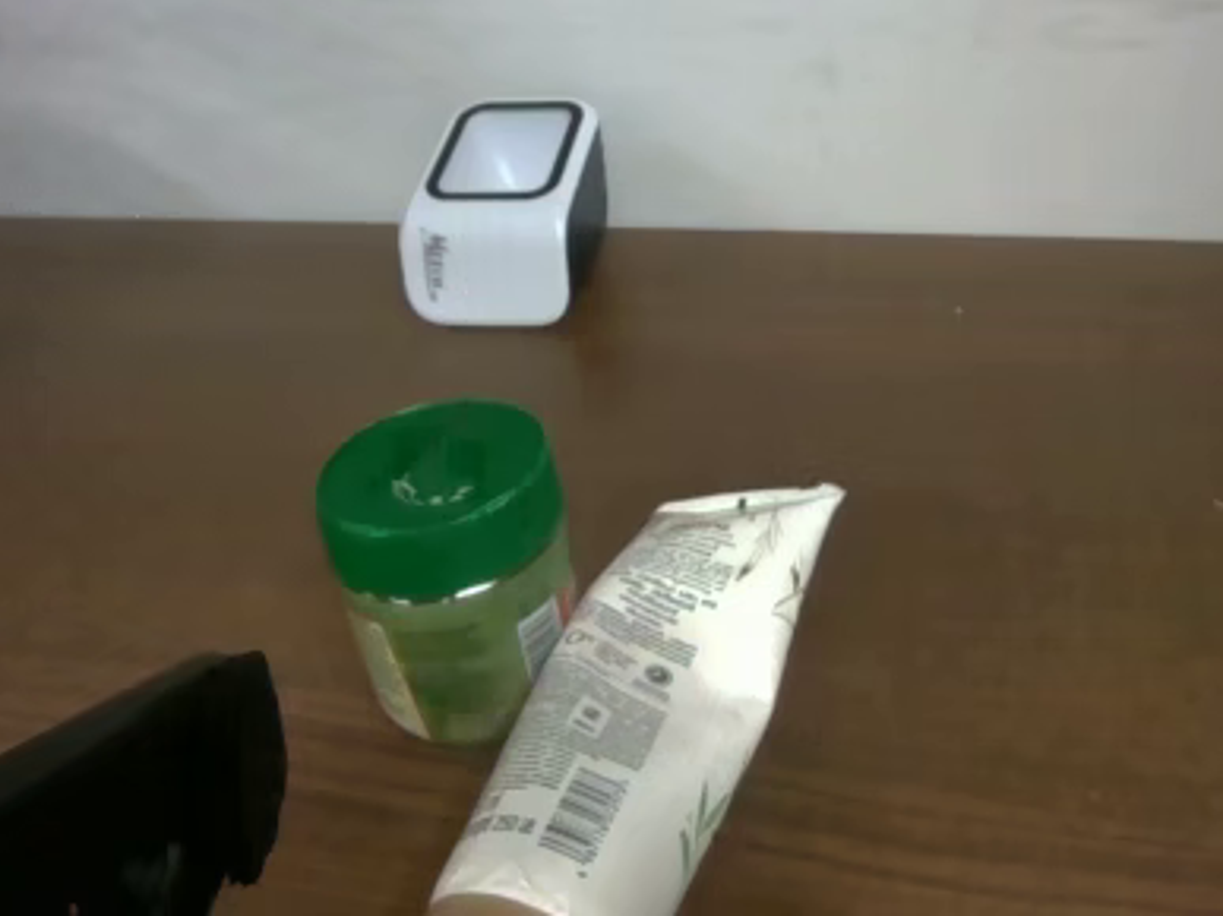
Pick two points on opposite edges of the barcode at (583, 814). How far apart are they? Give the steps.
Actual span ≈ 2.0 cm
Opposite edges: (564, 854), (602, 777)
Span in the image = √((602 − 564)² + (854 − 777)²) = 86 px
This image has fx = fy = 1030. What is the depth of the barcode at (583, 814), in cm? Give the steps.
Depth = focal length × actual span / span in the image = 1030 × 2.0 / 86 = 24.0 cm
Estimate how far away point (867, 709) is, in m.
0.313
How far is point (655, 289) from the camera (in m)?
0.579
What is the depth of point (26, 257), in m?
0.669
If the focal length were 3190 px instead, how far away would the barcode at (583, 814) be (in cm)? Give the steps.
Depth = focal length × actual span / span in the image = 3190 × 2.0 / 86 = 74.2 cm
